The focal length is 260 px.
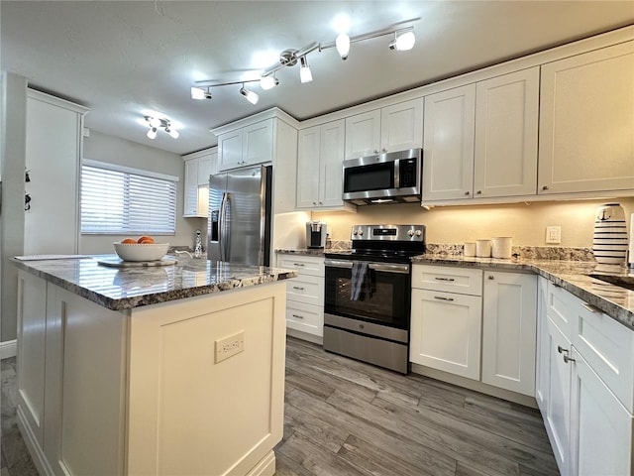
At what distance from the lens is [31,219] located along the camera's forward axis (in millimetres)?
2475

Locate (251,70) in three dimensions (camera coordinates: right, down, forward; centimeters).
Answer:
(-54, -138, 216)

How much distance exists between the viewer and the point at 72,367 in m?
0.92

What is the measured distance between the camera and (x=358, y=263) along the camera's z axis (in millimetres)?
2332

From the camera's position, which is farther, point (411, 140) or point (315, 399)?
point (411, 140)

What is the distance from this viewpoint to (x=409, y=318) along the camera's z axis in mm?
2111

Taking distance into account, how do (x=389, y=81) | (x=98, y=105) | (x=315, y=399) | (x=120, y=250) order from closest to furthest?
(x=120, y=250) → (x=315, y=399) → (x=389, y=81) → (x=98, y=105)

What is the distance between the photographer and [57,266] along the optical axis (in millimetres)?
1200

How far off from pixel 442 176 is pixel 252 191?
1.93m

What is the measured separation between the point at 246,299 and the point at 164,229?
3915 mm

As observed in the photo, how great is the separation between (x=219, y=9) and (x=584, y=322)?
235cm

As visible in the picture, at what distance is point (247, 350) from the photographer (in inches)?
41.4

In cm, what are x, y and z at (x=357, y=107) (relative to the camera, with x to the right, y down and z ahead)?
(41, -134, 270)

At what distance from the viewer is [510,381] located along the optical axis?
1.75m

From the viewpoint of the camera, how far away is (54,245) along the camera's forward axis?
261 cm

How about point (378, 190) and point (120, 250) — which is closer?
point (120, 250)

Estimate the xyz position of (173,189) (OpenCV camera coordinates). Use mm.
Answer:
(-2379, -799, 4348)

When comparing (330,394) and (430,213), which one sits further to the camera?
(430,213)

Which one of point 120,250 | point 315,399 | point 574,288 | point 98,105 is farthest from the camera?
point 98,105

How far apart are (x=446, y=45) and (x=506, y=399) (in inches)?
98.4

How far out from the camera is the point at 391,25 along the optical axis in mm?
1656

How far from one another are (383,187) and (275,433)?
6.74 ft

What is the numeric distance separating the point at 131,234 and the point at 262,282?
3.78m
